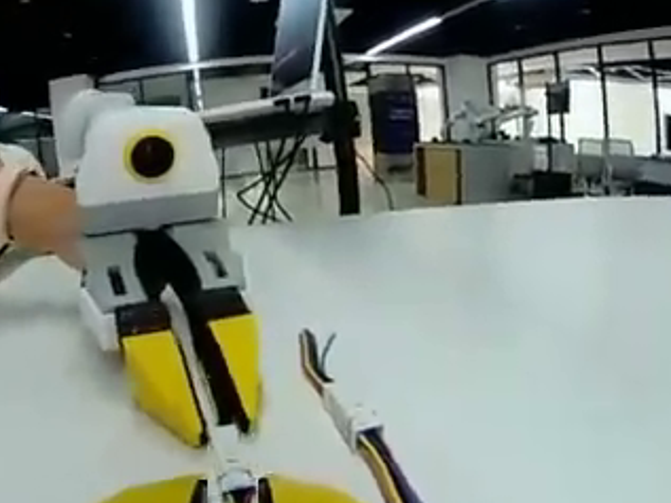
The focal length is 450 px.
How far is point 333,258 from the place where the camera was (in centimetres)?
37.8

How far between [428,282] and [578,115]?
6.064m

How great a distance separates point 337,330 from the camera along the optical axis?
0.237 metres

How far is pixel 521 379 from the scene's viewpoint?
0.180 metres

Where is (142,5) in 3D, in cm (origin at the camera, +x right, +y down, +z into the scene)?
(-177.5, -257.1, 373.6)

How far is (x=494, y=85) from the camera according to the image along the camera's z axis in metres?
6.027

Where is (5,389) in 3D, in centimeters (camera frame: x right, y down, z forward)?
(-15.7, 6.7, 16.5)

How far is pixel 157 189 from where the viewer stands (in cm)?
20.8

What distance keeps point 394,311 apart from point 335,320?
37 millimetres

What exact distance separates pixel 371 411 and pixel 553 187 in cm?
487.8

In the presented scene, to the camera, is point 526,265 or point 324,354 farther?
point 526,265

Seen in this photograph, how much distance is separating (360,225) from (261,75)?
17.707ft

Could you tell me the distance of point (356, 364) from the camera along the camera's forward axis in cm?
20.0

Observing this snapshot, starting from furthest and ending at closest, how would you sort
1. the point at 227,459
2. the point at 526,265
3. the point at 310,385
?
1. the point at 526,265
2. the point at 310,385
3. the point at 227,459

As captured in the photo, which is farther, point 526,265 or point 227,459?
point 526,265

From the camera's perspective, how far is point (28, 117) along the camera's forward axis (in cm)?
438.4

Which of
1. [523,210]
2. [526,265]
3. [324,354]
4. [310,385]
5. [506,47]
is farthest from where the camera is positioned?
[506,47]

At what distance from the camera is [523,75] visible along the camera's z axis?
5.677 m

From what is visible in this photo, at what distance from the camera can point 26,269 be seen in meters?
0.399

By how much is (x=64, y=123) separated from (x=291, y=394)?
18.8 centimetres

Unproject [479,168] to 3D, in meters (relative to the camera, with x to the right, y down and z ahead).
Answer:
(1.647, -0.932, 4.797)

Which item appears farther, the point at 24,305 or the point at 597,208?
the point at 597,208

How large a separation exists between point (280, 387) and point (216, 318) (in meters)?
0.040
